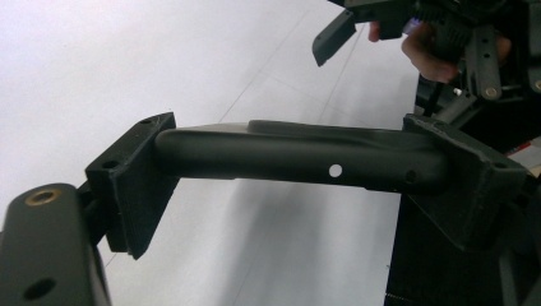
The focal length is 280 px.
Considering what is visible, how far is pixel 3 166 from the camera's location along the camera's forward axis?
216mm

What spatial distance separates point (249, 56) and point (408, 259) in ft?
0.943

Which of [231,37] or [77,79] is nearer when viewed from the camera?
[77,79]

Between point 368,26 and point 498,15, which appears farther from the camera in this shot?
point 368,26

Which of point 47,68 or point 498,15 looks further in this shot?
point 47,68

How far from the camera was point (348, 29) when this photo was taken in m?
0.212

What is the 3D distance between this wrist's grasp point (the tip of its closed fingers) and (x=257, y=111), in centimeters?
20.3

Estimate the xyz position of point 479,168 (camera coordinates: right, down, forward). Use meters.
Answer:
(0.054, 0.004, 0.071)

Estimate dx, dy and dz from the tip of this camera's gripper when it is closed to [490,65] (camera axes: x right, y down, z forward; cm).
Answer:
(12.4, -4.7, 5.3)

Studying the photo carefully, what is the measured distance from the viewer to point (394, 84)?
15.38 inches

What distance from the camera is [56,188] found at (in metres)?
0.070

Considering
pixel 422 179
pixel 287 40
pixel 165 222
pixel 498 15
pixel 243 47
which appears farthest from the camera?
pixel 287 40

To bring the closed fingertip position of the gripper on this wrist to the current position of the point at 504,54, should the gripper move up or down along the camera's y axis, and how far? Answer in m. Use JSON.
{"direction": "up", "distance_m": 0.055}

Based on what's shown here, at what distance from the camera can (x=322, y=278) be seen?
22.2cm

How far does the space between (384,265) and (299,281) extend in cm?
8.0

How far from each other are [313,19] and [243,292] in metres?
0.403

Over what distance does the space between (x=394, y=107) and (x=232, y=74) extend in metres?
0.214

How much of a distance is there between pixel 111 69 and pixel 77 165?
11.9cm

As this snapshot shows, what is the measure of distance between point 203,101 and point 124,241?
237 mm

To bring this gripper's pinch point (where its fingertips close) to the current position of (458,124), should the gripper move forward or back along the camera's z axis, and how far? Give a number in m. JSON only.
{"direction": "forward", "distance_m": 0.057}

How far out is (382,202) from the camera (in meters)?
0.276

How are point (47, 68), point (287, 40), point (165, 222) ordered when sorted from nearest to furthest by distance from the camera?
1. point (165, 222)
2. point (47, 68)
3. point (287, 40)

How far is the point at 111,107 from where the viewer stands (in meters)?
0.268

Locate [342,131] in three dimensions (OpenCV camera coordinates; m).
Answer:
(0.023, -0.007, 0.087)

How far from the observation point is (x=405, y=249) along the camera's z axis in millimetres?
254

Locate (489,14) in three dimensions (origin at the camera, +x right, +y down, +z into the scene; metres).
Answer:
(0.132, -0.083, 0.165)

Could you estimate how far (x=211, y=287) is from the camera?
0.201 meters
